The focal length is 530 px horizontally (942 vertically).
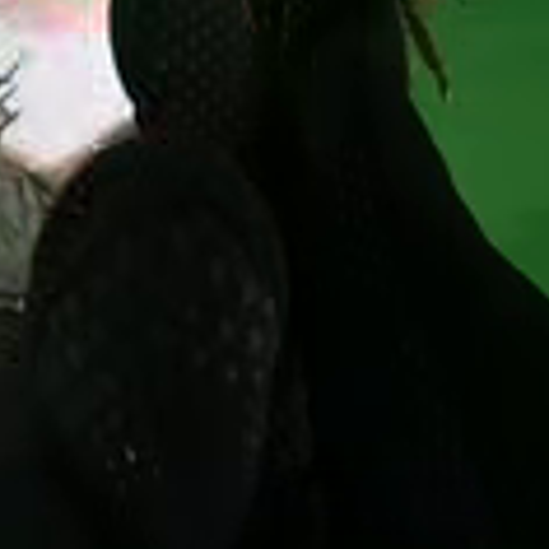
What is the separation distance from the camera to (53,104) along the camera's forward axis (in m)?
0.36

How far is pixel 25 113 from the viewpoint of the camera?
0.35 metres

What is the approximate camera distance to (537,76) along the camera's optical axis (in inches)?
16.33

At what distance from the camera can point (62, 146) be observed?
398 mm

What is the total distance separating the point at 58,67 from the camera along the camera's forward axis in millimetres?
330

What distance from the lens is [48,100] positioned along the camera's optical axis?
351 mm

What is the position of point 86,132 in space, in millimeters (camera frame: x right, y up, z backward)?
(-142, 60, -395)

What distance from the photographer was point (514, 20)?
415 mm

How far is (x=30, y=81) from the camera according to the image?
1.092 ft

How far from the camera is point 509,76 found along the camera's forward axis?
1.385 feet
